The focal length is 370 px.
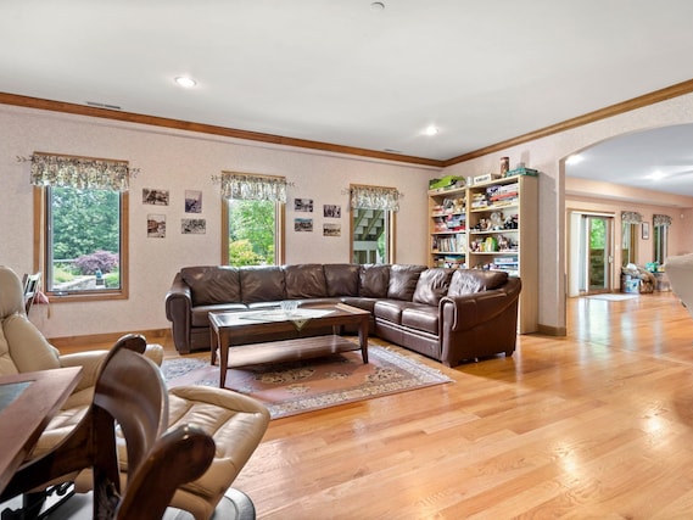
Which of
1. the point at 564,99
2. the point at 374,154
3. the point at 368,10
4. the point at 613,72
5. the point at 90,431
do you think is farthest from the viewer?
the point at 374,154

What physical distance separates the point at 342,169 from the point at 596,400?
14.1 ft

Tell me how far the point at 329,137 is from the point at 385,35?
99.2 inches

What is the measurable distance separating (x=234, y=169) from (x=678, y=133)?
570 cm

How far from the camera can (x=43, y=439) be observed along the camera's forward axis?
1.23 metres

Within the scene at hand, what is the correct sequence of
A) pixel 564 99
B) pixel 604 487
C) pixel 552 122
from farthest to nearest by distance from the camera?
pixel 552 122 → pixel 564 99 → pixel 604 487

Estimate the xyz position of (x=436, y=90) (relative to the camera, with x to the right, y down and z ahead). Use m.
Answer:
(0.88, -1.64, 3.58)

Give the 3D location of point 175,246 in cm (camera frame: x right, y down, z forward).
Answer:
(-210, -17, 471)

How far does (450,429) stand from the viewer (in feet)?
7.22

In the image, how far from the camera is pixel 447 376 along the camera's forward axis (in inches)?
122

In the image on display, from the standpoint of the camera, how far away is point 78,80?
11.5 feet

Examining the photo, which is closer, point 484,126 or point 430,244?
point 484,126

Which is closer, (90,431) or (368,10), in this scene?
(90,431)

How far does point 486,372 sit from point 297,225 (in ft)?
10.6

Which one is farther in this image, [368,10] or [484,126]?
[484,126]

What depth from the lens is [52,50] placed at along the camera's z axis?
9.78 ft

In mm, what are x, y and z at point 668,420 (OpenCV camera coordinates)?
(2000, 999, 2248)

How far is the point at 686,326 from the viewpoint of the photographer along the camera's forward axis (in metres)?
4.91

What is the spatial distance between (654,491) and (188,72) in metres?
4.17

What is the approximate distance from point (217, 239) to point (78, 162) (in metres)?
1.65

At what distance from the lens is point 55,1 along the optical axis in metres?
2.42

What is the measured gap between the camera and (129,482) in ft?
1.73

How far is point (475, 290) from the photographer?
12.5 feet
